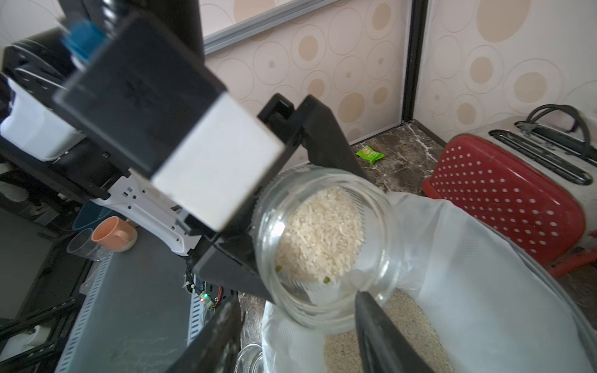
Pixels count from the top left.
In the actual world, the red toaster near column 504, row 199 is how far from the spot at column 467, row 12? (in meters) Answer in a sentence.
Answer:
The vector from the red toaster near column 504, row 199 to the spot at column 467, row 12 has a length of 0.421 meters.
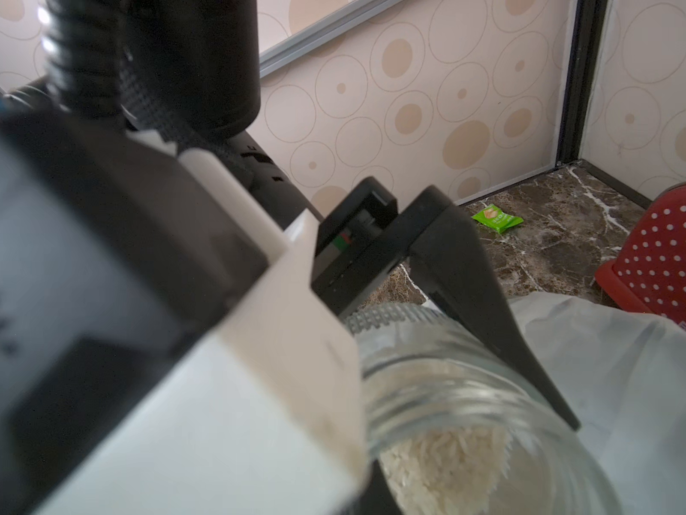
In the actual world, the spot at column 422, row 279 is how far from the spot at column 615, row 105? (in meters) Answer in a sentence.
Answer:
The vector from the spot at column 422, row 279 to the spot at column 615, row 105 has a length of 0.730 meters.
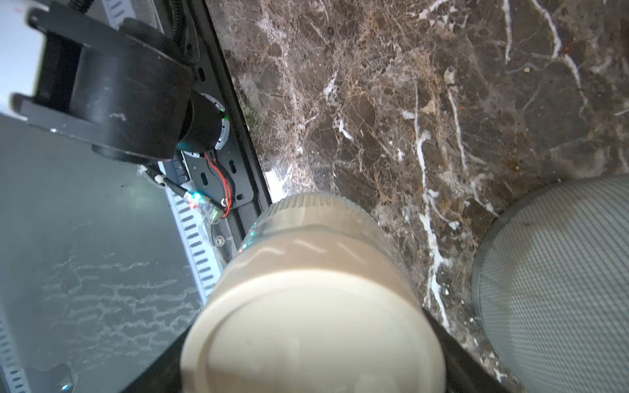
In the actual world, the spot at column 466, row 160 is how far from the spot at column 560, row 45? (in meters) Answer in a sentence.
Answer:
The vector from the spot at column 466, row 160 to the spot at column 560, row 45 has a length of 0.136 meters.
